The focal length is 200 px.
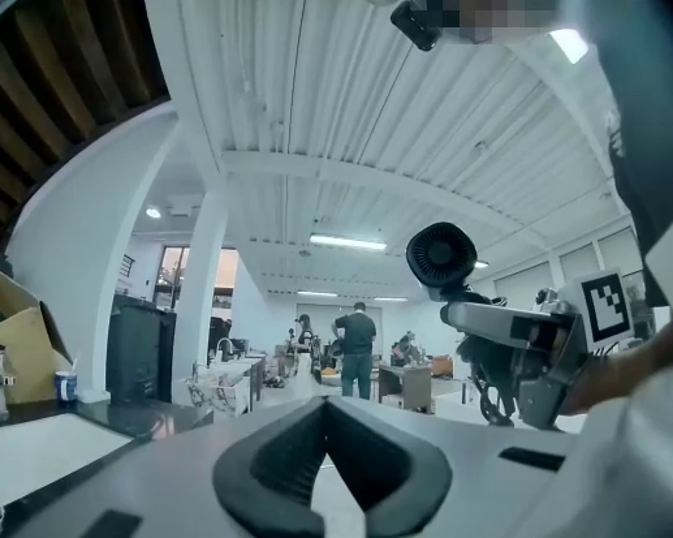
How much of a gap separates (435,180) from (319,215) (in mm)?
1594

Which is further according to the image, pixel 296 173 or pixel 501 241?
pixel 501 241

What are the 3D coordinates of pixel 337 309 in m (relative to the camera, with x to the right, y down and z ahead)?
(0.041, 1.065, 5.102)

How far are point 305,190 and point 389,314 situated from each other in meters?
3.841

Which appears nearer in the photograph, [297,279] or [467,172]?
[467,172]

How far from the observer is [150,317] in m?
1.036

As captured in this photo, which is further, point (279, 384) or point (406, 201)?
point (279, 384)

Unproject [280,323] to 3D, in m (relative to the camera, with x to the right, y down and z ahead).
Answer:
(-1.467, 1.424, 4.865)

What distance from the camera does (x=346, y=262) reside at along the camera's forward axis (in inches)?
174.30

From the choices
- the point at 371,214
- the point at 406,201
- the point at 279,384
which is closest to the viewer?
the point at 406,201

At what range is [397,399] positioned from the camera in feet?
9.191

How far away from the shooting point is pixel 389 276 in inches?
194.98

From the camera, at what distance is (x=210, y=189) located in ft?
6.027

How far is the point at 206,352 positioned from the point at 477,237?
4.366 meters

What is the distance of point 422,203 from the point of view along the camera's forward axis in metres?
2.577

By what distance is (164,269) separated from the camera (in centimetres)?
506.7

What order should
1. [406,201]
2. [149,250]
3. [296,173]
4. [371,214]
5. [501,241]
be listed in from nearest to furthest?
1. [296,173]
2. [406,201]
3. [371,214]
4. [501,241]
5. [149,250]

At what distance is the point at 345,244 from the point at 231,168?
5.676 ft

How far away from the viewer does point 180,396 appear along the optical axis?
2.827 ft

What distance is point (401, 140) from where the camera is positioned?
1711 mm

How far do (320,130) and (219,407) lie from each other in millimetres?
2318

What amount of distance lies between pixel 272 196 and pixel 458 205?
7.884ft

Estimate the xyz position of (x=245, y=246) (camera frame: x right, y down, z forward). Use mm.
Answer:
(-1640, -431, 3357)
